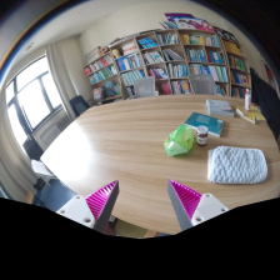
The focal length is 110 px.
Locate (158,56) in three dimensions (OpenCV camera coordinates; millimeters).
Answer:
(328, -1516, 1551)

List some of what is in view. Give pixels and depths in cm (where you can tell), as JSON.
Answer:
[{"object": "light grey-white towel", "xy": [238, 164]}, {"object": "wooden table", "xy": [119, 144], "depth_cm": 68.6}, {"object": "small jar", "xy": [203, 134], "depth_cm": 43.6}, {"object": "teal book", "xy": [205, 122], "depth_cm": 57.7}, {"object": "green crumpled bag", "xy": [180, 139], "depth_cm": 48.4}]

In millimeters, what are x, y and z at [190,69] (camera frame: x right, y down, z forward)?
(913, -1274, 1513)

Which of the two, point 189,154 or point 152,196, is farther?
point 189,154

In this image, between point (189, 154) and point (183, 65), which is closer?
point (189, 154)

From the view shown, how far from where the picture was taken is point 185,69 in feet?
5.033

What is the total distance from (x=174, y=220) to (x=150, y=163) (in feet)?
0.944

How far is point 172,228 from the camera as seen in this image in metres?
0.252

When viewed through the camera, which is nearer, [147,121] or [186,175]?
[186,175]

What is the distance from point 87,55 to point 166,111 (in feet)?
9.584

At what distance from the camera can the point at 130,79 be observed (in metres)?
2.054

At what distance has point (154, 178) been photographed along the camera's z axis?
435mm

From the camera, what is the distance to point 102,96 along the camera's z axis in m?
2.465

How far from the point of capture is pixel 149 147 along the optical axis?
586 mm

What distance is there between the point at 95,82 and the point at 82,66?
67.6 centimetres

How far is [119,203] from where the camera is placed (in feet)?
1.246

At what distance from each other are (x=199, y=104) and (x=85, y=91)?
2646 mm

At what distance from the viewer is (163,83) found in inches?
75.68
